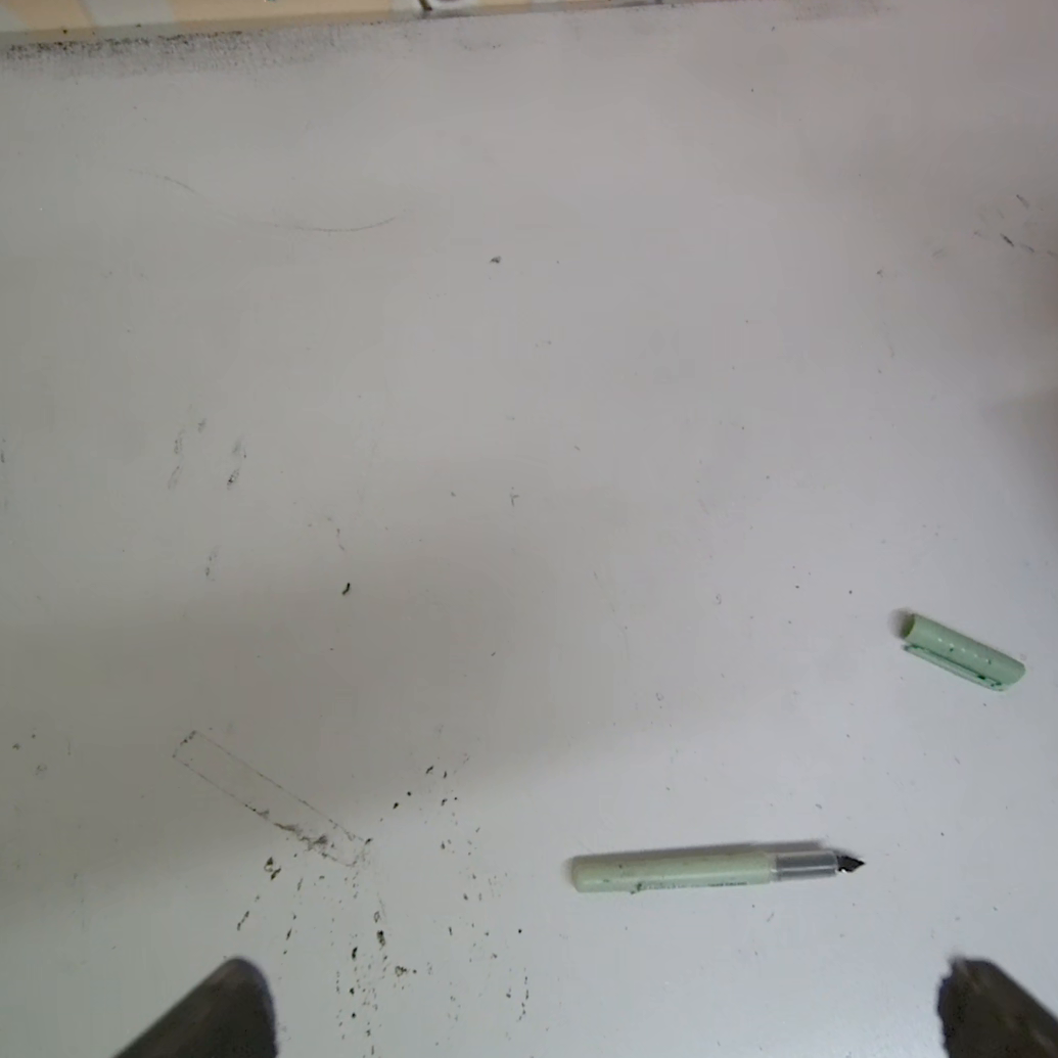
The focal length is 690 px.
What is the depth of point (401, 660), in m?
0.297
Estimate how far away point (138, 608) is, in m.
0.289
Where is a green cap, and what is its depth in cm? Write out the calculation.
Pixel: (936, 644)
Endpoints: (905, 629), (1017, 681)
Apparent span = √((1017 − 905)² + (681 − 629)²) = 123 px
Actual span ≈ 5.7 cm
Depth = focal length × actual span ÷ apparent span = 690 × 5.7 ÷ 123 = 32.0 cm
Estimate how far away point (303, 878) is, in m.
0.266
